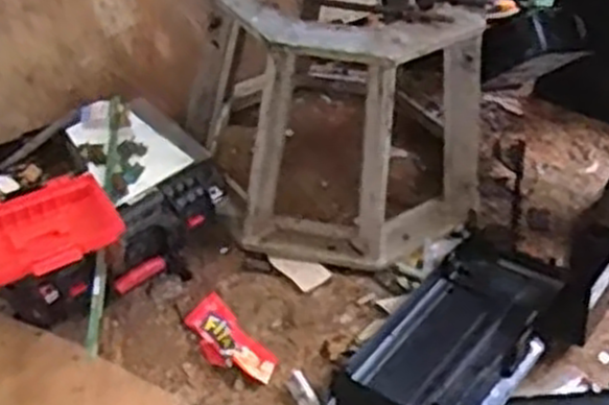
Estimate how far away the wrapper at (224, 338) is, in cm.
117.3
